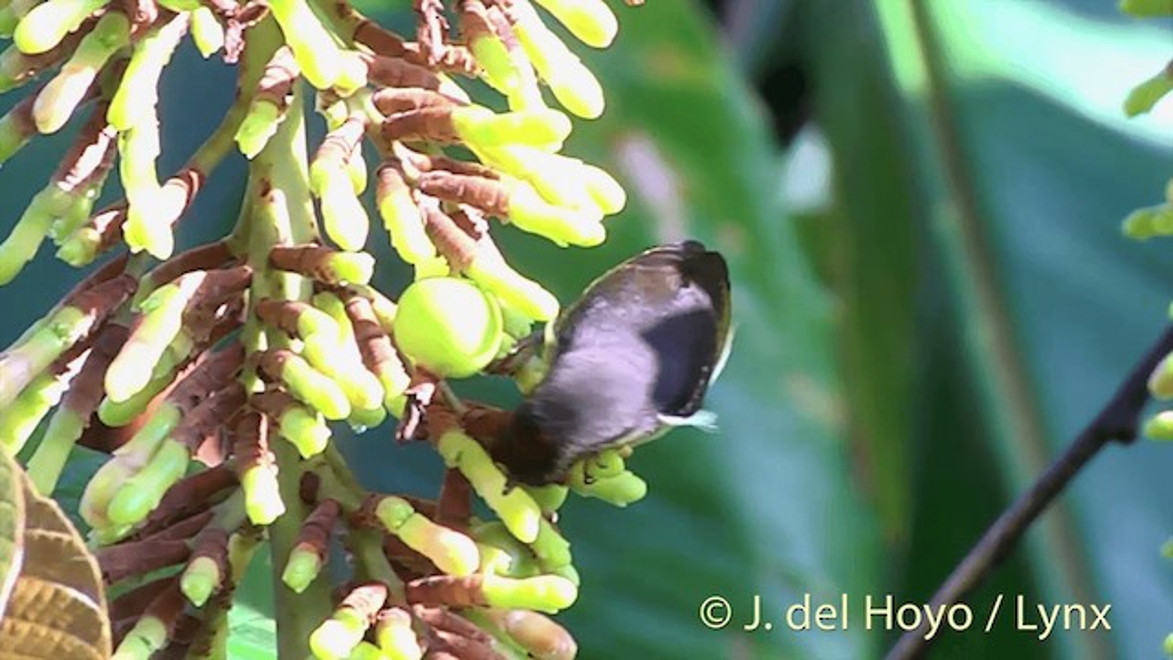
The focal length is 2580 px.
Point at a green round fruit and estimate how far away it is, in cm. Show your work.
Position in the image: (448, 327)
Edges: (398, 307), (497, 347)
Apparent size = sqrt((497 - 398)^2 + (347 - 307)^2) = 107 px
Actual size ≈ 2.4 cm
Depth = focal length * actual size / apparent size = 2580 * 2.4 / 107 = 57.9 cm
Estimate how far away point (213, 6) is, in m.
0.58
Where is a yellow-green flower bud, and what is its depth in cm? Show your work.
Position in the image: (151, 338)
Edges: (112, 398), (191, 274)
Apparent size = sqrt((191 - 112)^2 + (398 - 274)^2) = 147 px
Actual size ≈ 3.3 cm
Depth = focal length * actual size / apparent size = 2580 * 3.3 / 147 = 57.9 cm
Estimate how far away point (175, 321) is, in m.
0.58
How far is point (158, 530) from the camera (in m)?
0.61
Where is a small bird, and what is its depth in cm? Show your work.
Position in the image: (624, 363)
Edges: (510, 477), (724, 261)
Apparent size = sqrt((724 - 510)^2 + (477 - 261)^2) = 304 px
Actual size ≈ 7.6 cm
Depth = focal length * actual size / apparent size = 2580 * 7.6 / 304 = 64.5 cm
